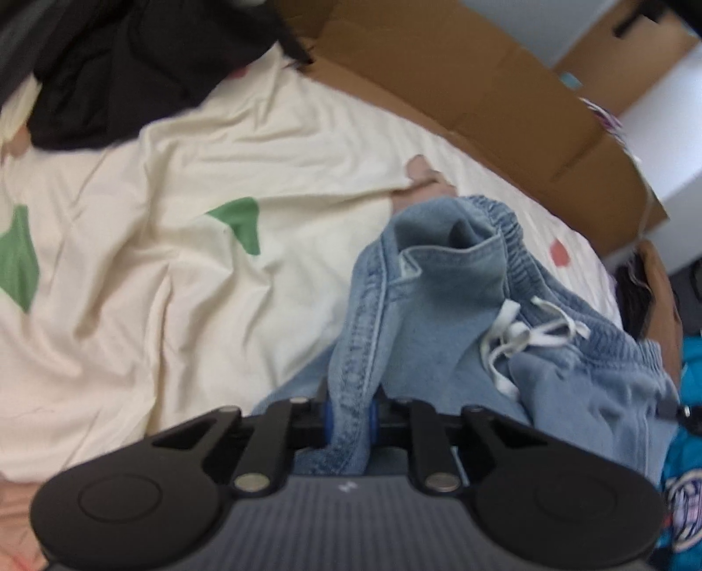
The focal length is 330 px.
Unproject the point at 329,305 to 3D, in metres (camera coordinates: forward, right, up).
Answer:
(0.238, -0.015, 0.001)

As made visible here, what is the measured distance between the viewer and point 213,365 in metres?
0.19

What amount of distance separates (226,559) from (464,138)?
2.062ft

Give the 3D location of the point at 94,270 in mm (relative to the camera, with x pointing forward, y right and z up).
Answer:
(153, -159, 22)

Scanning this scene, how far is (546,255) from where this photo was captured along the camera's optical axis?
0.44 meters

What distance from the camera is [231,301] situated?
8.15 inches

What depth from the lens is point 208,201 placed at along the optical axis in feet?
0.72

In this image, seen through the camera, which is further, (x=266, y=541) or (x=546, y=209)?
(x=546, y=209)

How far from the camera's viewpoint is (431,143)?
40.9 centimetres

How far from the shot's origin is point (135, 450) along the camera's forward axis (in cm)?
6.0

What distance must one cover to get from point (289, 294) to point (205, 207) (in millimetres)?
93

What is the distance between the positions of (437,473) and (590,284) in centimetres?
59.9

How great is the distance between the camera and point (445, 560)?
0.04 meters

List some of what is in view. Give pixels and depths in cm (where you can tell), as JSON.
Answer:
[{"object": "white drawstring", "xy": [517, 338]}, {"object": "black garment", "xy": [131, 74], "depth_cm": 17.9}, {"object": "cream bedsheet", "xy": [175, 272], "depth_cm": 19.2}]

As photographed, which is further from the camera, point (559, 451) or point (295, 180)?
point (295, 180)

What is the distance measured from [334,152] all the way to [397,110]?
23.6 cm

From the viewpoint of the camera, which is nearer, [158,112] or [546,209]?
[158,112]

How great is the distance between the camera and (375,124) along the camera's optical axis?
1.211 feet
